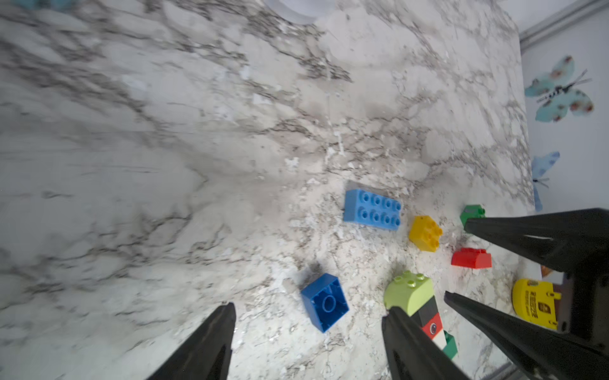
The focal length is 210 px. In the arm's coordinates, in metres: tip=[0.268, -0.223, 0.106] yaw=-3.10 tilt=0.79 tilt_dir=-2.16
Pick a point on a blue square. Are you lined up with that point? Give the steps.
Blue square: at (326, 306)
Spot straight below the gripper: (248, 273)
Gap right in the picture ≈ 0.068 m
Gap up in the picture ≈ -0.031 m
Picture right, in the arm's axes = (cos(yaw), sin(yaw)) = (cos(-3.10), sin(-3.10)) = (-0.999, -0.042)
Picture up, in the arm's axes = (-sin(yaw), cos(yaw)) = (0.042, -0.999)
Move = gap right × picture right + gap up × picture up = 0.068 × (-0.999, -0.042) + (-0.031) × (0.042, -0.999) = (-0.069, 0.028) m
Target = tip + move = (0.268, -0.223) + (-0.069, 0.028) = (0.199, -0.195) m
Distance to move = √((-0.069)² + 0.028²) = 0.074 m
Lined up (within 0.02 m)? 0.074 ≥ 0.02, so no
